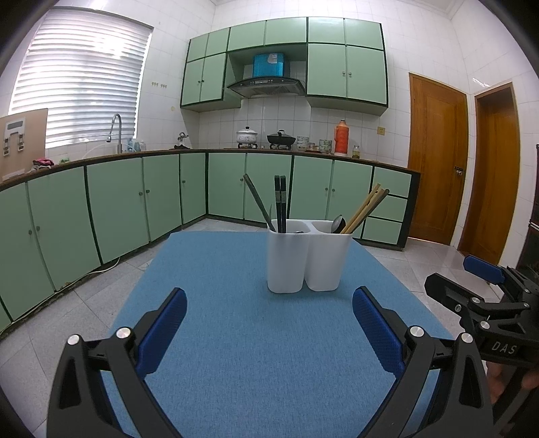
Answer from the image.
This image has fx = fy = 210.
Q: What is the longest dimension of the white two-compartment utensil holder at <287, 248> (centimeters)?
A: Estimated 13.7 centimeters.
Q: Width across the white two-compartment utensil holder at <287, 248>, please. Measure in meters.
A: I'd say 0.068 meters.
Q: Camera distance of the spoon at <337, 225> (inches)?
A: 14.8 inches.
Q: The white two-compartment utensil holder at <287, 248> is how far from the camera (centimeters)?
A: Somewhere near 33.0 centimeters.
